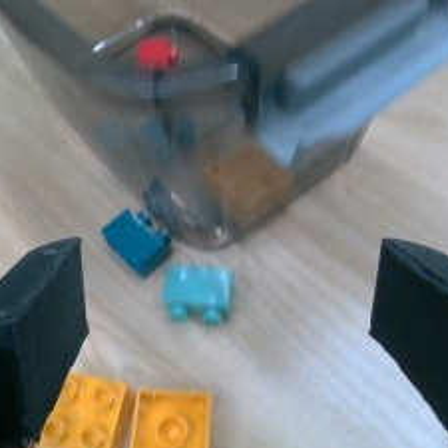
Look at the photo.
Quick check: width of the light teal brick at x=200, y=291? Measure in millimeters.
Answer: 31 millimeters
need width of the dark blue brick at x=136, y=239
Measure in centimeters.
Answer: 2.2 centimeters
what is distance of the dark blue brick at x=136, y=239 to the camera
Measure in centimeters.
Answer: 21.9 centimeters
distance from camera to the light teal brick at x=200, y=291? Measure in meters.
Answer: 0.201 meters
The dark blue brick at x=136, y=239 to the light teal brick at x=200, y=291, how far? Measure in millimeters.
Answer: 44 millimeters
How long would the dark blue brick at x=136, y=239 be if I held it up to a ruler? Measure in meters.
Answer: 0.034 meters
